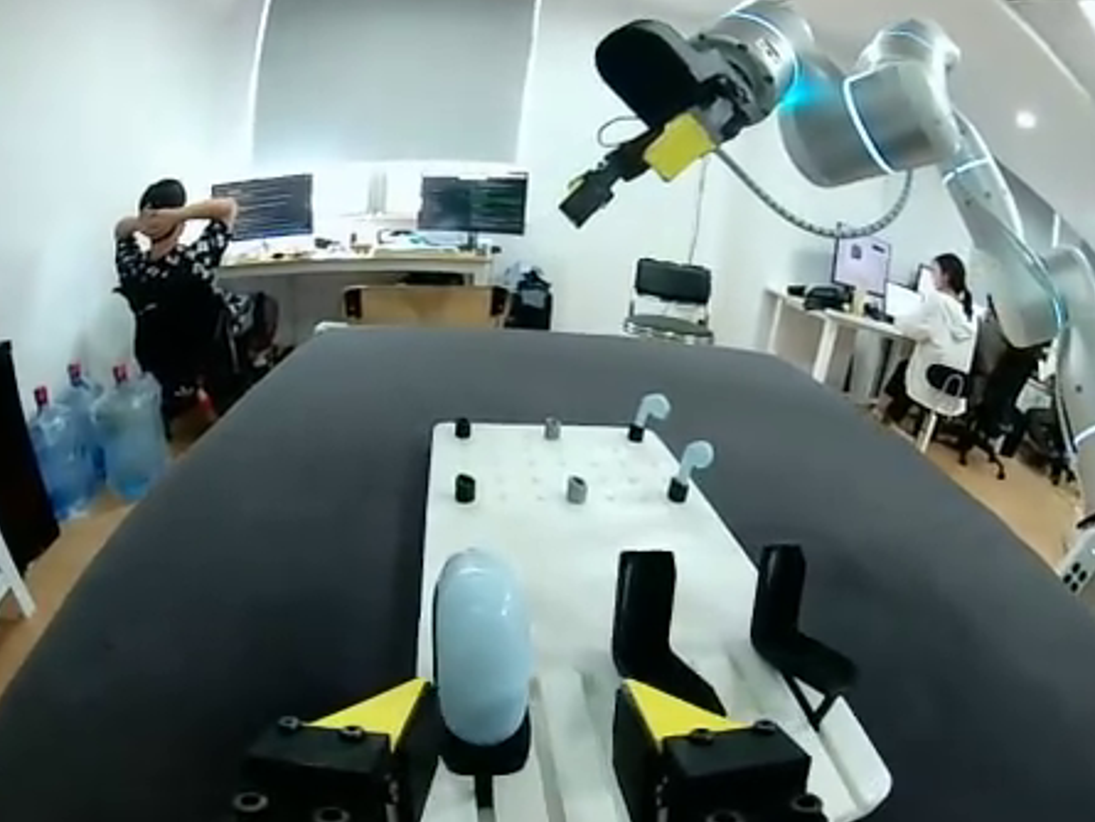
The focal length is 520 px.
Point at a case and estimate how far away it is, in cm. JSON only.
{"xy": [481, 641], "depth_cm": 12.1}
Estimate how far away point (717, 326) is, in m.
2.751
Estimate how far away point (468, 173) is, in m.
2.318
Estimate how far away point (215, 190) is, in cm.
203.0
